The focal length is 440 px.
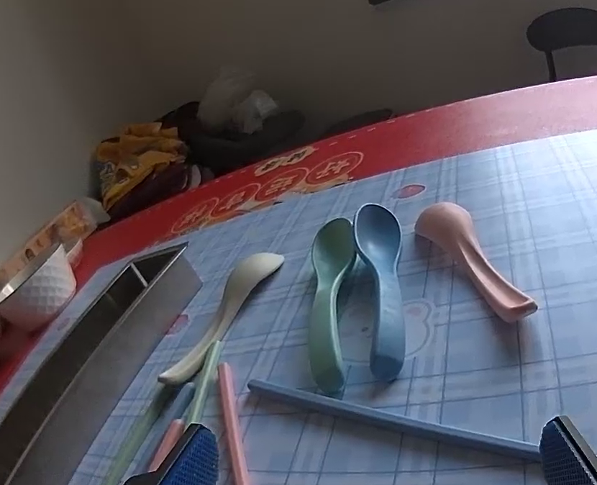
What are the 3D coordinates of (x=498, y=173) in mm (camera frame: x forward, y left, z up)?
(330, -157, 59)

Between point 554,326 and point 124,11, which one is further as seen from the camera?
point 124,11

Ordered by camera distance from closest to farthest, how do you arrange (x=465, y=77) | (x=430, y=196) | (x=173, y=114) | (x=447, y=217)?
(x=447, y=217)
(x=430, y=196)
(x=465, y=77)
(x=173, y=114)

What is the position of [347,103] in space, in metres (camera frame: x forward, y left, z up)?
(1.306, -0.137, 0.426)

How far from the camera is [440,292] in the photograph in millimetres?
238

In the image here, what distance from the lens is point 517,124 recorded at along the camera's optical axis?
40.6 cm

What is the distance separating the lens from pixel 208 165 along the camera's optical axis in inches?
45.64

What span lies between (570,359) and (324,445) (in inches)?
4.55

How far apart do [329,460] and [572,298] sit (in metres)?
0.139

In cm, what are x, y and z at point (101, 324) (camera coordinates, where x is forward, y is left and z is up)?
(38.5, 18.8, -6.9)

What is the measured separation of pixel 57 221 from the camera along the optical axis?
0.882 meters

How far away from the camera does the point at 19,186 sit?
0.947 meters

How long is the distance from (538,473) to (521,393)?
39mm

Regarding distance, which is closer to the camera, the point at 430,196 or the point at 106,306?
the point at 430,196

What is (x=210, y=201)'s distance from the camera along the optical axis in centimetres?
64.2

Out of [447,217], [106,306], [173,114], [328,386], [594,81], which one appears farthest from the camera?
[173,114]

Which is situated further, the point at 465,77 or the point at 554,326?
the point at 465,77

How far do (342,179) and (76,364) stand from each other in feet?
1.044

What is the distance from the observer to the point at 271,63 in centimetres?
131.6

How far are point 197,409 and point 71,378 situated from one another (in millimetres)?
180

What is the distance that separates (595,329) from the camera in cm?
16.3

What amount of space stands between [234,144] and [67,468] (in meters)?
0.993

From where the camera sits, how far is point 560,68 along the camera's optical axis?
1.005 meters
